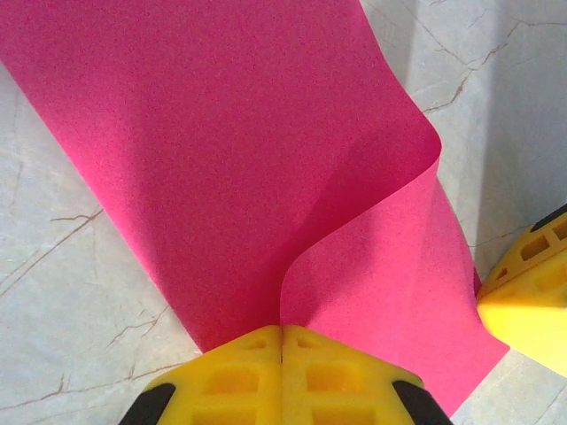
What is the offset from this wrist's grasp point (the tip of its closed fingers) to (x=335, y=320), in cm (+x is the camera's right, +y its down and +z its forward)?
(1.6, -0.3, 1.1)

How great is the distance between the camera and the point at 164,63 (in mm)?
84

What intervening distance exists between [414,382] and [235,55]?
0.086m

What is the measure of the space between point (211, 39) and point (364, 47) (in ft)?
0.159

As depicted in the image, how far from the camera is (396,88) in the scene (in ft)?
0.370

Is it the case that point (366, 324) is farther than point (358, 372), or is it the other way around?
point (366, 324)

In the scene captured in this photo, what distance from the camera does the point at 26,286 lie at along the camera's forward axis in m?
0.075

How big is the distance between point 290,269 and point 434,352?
0.067m

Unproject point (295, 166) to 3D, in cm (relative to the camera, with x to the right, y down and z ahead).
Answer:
(0.5, -1.3, 9.9)

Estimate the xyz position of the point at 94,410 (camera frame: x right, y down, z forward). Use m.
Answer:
(-0.043, 0.046, 0.081)

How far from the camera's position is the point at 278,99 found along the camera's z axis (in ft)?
0.316

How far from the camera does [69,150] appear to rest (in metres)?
0.077

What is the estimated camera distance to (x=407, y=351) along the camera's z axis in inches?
4.64

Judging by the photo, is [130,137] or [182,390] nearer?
[182,390]

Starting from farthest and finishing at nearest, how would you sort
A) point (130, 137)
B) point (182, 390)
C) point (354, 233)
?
point (354, 233) > point (130, 137) > point (182, 390)

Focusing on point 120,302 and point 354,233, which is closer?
point 120,302

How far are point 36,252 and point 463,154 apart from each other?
5.31 inches

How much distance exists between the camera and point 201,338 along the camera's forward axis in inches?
3.51

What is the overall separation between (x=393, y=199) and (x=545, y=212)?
8.5 cm

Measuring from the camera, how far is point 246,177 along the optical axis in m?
0.093

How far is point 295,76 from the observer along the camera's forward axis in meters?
0.098

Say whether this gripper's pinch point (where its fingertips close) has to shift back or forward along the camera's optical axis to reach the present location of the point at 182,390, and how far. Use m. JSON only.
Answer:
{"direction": "back", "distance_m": 0.031}

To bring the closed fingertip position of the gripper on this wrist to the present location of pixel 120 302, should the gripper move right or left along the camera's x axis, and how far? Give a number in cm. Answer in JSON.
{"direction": "left", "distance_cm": 3.8}

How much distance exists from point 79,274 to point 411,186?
0.326 ft

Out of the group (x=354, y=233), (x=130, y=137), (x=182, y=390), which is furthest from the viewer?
(x=354, y=233)

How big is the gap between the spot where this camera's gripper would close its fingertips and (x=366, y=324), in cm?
3.1

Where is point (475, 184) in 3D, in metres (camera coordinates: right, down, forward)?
(0.074, -0.011, 0.130)
